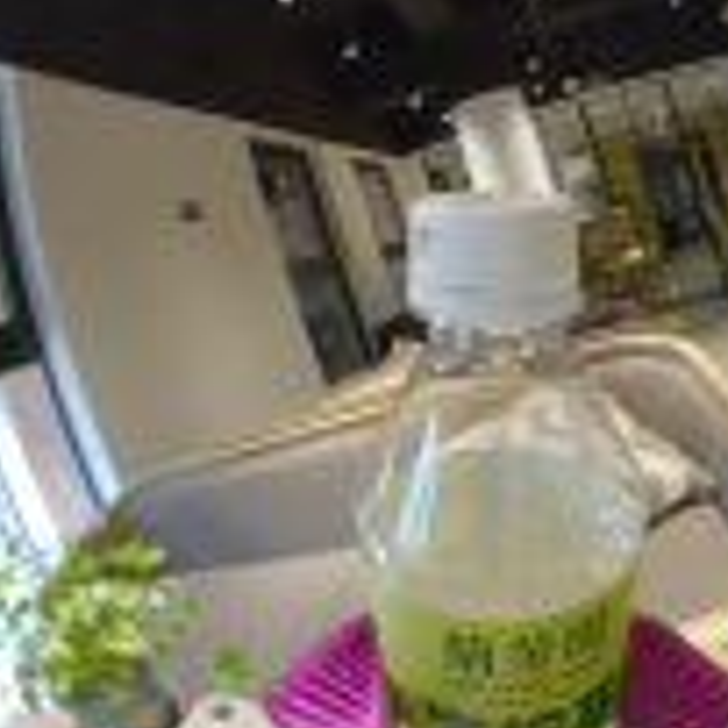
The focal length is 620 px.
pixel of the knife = no knife in this image
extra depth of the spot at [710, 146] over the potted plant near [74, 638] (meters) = 4.55
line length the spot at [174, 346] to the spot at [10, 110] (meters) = 1.21
